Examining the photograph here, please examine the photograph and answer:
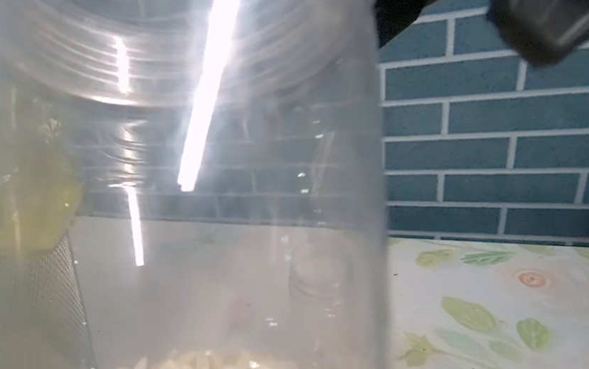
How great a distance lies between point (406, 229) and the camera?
686 millimetres

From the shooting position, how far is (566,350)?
47.1 cm

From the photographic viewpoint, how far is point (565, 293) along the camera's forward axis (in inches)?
20.91

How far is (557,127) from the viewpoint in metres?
0.605

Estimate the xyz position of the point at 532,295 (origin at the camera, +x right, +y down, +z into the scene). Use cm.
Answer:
(20.5, 9.7, 52.9)

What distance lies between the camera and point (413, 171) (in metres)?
0.649

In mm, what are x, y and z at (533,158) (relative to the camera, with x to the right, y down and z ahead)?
(241, -25, 624)

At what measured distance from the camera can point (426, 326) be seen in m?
0.489

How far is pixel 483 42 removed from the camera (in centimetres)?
57.8

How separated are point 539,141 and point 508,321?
20.5 cm

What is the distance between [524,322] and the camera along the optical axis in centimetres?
49.6

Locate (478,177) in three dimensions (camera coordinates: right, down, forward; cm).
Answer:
(19.6, -0.6, 64.3)

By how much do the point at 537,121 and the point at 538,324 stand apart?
21.1 cm

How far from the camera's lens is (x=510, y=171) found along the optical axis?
0.634 m
